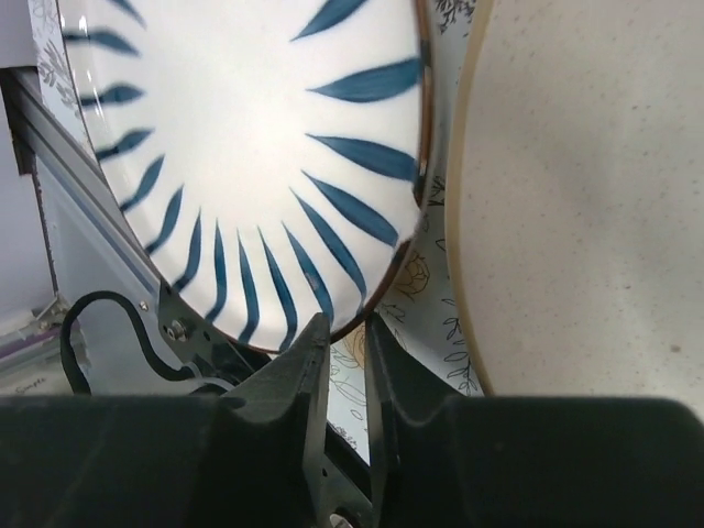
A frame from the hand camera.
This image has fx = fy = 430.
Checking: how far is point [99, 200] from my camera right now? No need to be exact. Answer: It's about 30cm away.
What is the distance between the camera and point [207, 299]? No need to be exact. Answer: The camera is 21cm from point [207, 299].
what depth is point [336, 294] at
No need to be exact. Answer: 16cm, roughly.
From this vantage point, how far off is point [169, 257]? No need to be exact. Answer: Estimated at 22cm.
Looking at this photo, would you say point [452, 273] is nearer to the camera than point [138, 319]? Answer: Yes.
